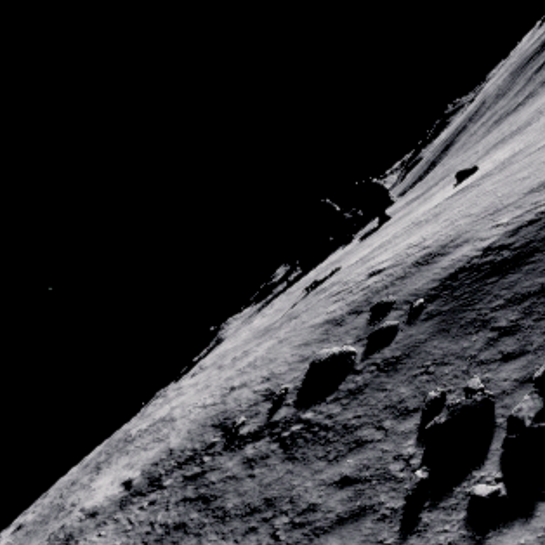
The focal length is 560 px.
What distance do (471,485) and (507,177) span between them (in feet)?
58.4

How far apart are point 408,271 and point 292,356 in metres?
5.17

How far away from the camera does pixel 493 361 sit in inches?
428

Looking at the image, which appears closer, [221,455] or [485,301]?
[485,301]

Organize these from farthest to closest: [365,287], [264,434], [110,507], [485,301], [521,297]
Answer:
[365,287]
[110,507]
[264,434]
[485,301]
[521,297]

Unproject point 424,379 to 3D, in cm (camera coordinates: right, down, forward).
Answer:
(350, 245, 1216)

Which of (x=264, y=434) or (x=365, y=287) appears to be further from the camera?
(x=365, y=287)

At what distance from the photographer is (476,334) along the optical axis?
40.4 feet

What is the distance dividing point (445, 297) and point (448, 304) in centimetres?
59

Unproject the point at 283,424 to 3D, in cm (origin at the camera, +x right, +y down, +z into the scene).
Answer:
(38, 424, 1514)

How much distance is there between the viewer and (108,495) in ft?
66.0

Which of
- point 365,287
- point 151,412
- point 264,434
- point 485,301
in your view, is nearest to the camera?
point 485,301

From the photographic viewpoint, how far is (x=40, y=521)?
1036 inches

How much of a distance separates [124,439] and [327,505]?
868 inches

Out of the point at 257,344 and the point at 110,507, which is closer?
the point at 110,507

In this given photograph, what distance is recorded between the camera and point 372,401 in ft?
42.2

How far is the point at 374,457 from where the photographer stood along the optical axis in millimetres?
10749

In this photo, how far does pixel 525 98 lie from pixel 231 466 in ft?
230

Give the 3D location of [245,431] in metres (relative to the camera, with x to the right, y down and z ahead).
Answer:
(-0.74, 4.86, 16.69)

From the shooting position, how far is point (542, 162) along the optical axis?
21.1 m

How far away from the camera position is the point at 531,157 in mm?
24014

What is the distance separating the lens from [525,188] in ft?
63.1

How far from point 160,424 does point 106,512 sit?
774 centimetres
